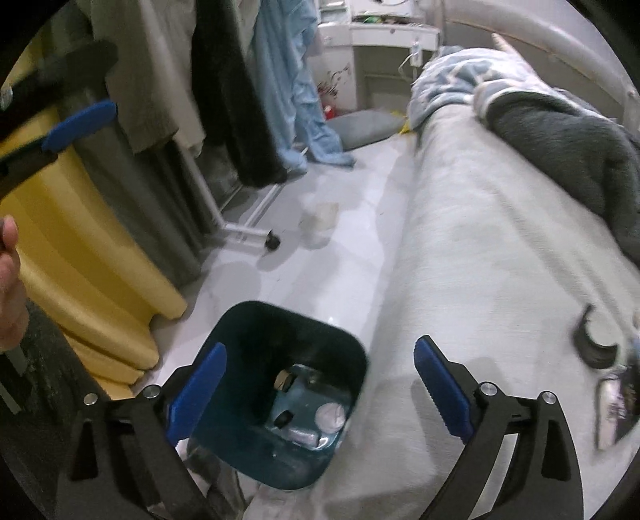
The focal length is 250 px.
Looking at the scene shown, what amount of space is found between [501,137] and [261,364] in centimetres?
60.5

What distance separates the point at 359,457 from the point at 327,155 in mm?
1146

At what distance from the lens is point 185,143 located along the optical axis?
1.295ft

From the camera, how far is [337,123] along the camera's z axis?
113.3 centimetres

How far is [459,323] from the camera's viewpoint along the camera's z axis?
14.0 centimetres

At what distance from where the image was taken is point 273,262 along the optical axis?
751 millimetres

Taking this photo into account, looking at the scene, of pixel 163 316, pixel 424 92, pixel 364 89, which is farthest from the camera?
pixel 364 89

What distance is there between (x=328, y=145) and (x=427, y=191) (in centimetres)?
92.8

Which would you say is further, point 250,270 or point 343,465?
point 250,270

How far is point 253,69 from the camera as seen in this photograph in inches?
25.68

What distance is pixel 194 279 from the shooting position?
0.745m

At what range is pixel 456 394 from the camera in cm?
6.9

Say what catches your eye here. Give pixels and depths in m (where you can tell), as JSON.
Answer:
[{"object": "yellow curtain", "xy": [80, 260]}, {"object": "brown tape roll", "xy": [284, 380], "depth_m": 0.507}, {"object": "bin", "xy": [256, 320], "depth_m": 0.365}, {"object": "wheeled rack", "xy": [251, 231], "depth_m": 0.760}, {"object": "clear cup", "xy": [320, 216]}, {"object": "shiny wrapper", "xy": [612, 408]}]

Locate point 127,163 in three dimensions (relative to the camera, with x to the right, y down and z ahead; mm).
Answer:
(-432, -240, 388)

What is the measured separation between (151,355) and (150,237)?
344 mm

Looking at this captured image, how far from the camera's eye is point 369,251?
730mm

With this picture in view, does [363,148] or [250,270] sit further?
[363,148]

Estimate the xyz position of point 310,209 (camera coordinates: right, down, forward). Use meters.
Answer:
(-0.032, -0.217, 0.877)
